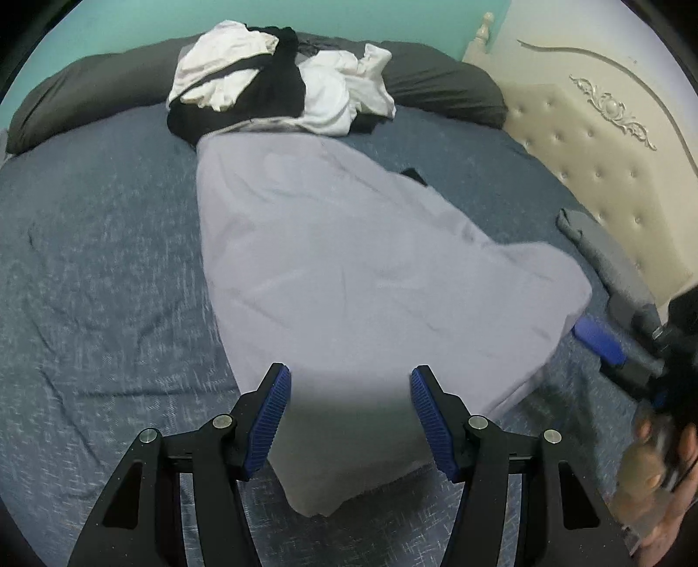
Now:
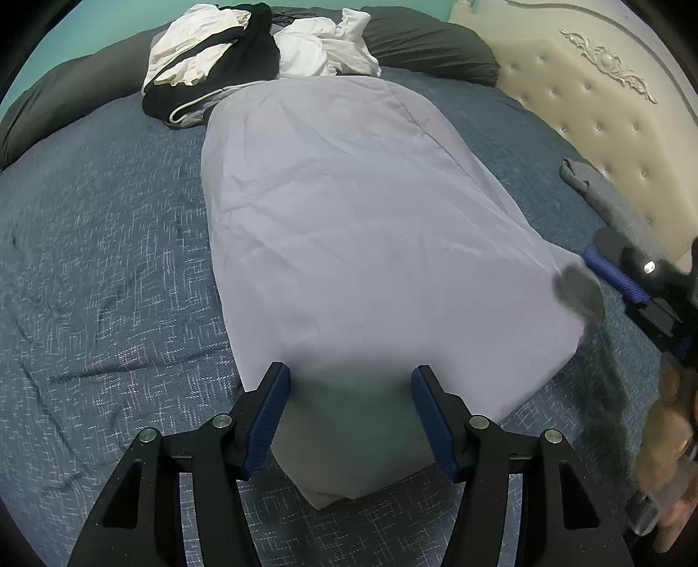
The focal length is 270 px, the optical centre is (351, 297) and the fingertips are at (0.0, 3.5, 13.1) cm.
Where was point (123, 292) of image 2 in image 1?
[161, 321]
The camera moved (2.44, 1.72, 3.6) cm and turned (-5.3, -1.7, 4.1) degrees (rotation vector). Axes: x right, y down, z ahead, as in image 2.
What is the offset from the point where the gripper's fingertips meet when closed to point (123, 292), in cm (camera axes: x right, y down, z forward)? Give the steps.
Same point in image 1: (161, 321)
Lens distortion: too large to triangulate
Depth by eye: about 15.0 cm
Right of the camera: about -17.3 cm
Down from the camera: about -0.4 cm
Offset = (right, down, depth) - fingertips = (-17.3, -0.4, 15.0) - (0.0, 3.5, 13.1) = (-17.3, -3.9, 1.9) cm
If I closed now, would that point be between the fingertips? no
